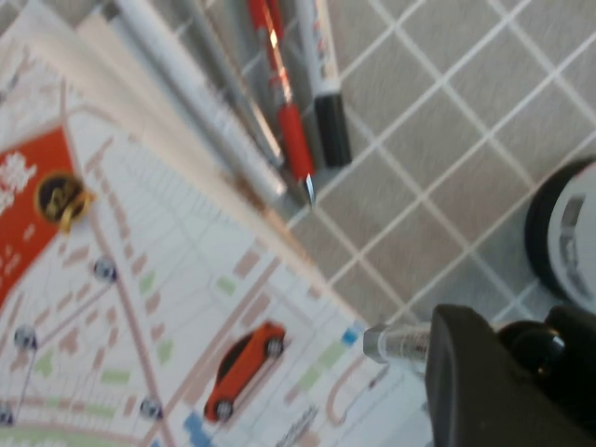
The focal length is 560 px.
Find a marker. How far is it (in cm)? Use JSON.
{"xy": [323, 78], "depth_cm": 29.6}
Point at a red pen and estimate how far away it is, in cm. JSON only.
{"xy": [265, 14], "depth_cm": 30.0}
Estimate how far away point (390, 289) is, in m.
0.314
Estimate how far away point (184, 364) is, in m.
0.282
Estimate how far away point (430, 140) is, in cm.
31.1
